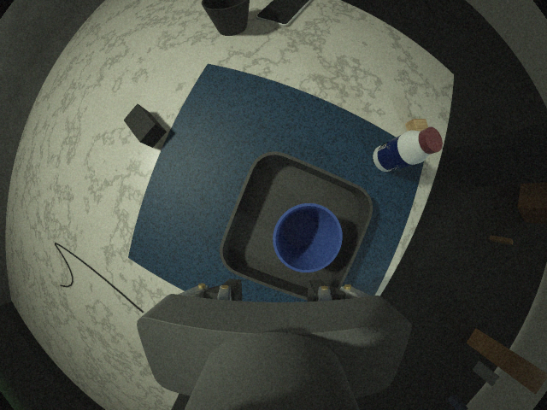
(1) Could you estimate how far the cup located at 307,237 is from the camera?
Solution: Roughly 293 millimetres
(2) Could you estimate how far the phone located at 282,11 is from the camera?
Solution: Roughly 286 millimetres
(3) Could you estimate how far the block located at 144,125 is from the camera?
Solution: Roughly 259 millimetres
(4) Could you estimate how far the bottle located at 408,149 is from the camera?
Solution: Roughly 207 millimetres
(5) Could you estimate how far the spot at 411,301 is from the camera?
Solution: Roughly 1031 millimetres
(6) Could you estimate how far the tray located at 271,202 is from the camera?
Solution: Roughly 296 millimetres
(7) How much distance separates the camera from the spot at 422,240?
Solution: Roughly 1026 millimetres
